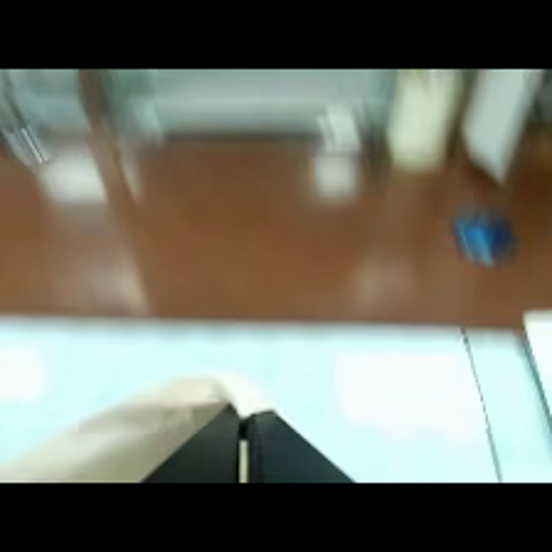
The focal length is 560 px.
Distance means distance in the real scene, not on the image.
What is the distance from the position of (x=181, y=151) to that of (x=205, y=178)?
14.8 centimetres

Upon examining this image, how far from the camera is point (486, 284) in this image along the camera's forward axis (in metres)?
1.018

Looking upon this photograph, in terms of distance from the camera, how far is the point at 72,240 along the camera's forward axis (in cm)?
113.4

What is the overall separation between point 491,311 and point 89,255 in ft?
2.432

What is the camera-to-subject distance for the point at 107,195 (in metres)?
1.249

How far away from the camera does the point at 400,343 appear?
3.015 ft

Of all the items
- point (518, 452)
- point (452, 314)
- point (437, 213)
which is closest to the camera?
point (518, 452)

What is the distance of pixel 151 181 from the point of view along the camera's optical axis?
4.229ft

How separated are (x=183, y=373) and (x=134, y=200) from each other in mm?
504

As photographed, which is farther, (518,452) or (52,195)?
(52,195)

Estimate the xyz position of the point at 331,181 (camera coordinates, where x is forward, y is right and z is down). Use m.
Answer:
(1.270, 0.206, -0.285)

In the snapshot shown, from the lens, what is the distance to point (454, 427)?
80.3 cm

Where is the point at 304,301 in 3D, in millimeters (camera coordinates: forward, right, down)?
(994, 114, -11)

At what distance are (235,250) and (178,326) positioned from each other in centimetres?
22.4

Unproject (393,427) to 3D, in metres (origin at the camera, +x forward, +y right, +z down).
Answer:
(0.804, 0.218, 0.170)

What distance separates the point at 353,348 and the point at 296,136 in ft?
2.116

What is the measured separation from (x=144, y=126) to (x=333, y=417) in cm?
87.0

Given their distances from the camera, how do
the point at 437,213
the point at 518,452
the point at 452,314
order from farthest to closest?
the point at 437,213 → the point at 452,314 → the point at 518,452

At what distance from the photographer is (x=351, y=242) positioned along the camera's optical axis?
1110 mm

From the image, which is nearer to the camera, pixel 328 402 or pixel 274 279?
pixel 328 402

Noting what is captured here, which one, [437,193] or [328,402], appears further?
[437,193]

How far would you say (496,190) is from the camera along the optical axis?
122.4 centimetres

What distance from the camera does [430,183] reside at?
1.256 metres
